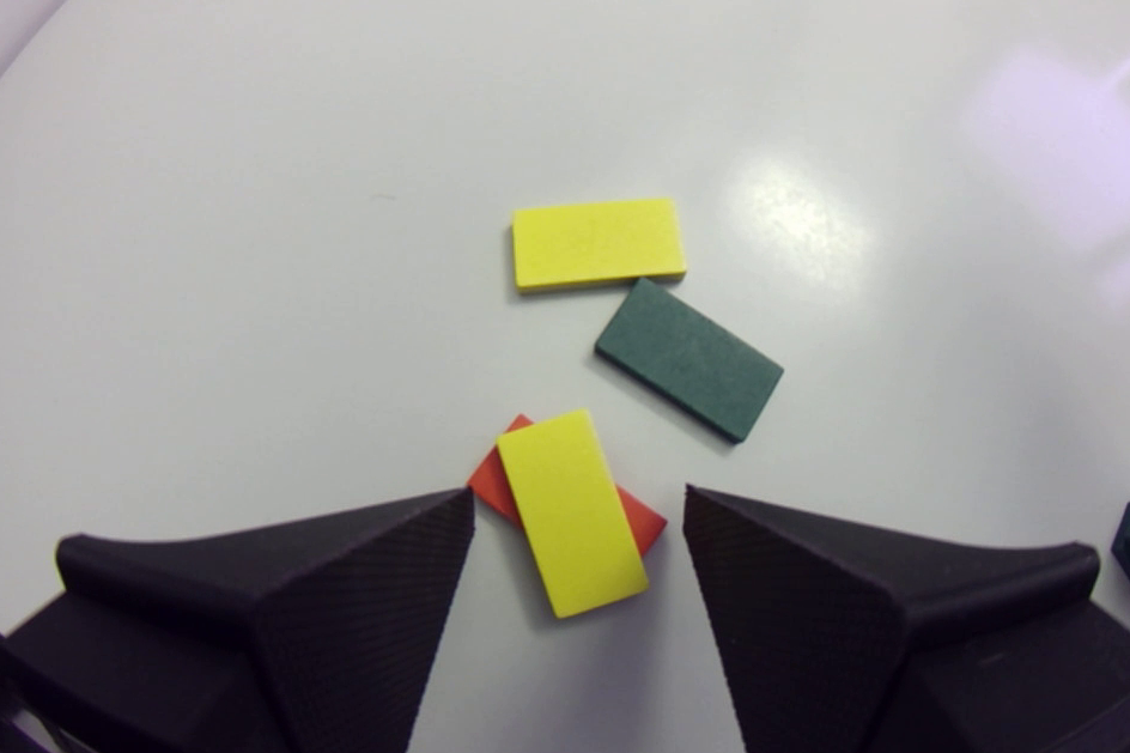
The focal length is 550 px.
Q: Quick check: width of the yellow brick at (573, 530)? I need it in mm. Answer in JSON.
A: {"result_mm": 21}
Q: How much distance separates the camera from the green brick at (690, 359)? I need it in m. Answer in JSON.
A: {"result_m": 0.125}
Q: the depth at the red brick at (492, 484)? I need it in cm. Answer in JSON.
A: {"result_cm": 11.9}
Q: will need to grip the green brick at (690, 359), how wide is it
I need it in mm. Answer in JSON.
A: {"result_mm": 22}
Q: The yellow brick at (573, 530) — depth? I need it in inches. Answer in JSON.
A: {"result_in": 4.4}
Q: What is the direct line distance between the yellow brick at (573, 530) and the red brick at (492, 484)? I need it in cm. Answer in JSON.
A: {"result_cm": 2.1}
